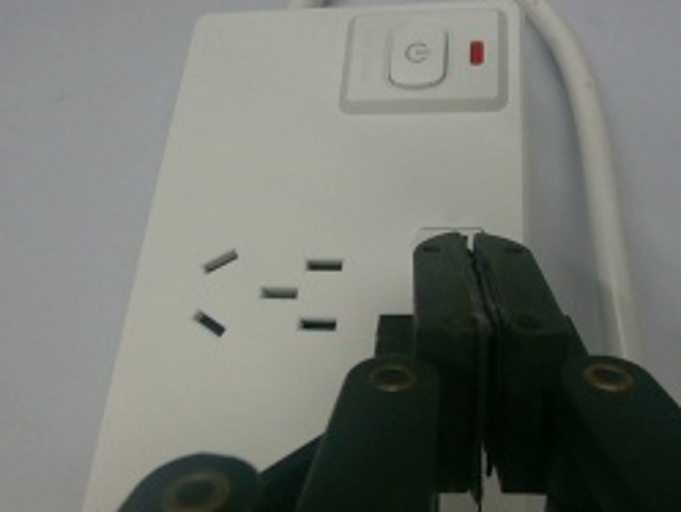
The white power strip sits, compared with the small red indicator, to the left in the photo.
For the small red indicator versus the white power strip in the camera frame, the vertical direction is up.
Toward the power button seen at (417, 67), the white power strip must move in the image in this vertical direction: up.
